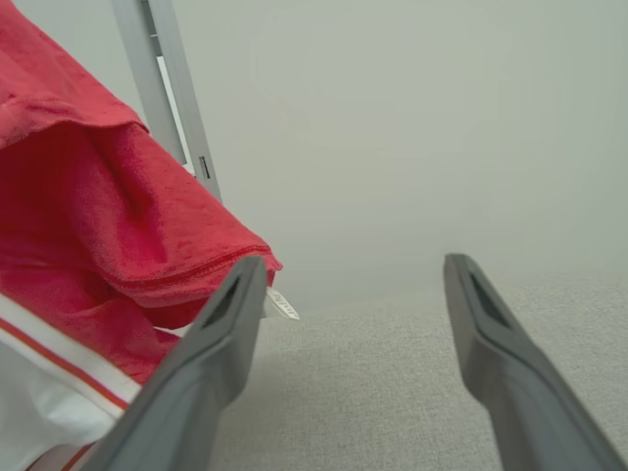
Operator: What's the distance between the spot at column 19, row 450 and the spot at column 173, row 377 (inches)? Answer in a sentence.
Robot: I get 8.3 in.
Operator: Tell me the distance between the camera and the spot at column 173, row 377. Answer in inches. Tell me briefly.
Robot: 3.0 in or so.
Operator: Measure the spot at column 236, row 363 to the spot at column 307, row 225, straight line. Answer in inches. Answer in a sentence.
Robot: The distance is about 26.1 in.
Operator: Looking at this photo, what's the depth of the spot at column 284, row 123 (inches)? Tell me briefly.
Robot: Somewhere near 27.2 in.
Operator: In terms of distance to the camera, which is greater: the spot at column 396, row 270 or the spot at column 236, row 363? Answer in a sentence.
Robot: My answer is the spot at column 396, row 270.
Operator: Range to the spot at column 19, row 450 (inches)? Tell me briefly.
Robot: Close to 8.9 in.
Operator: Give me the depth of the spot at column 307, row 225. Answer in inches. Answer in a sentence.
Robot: I'd estimate 29.5 in.
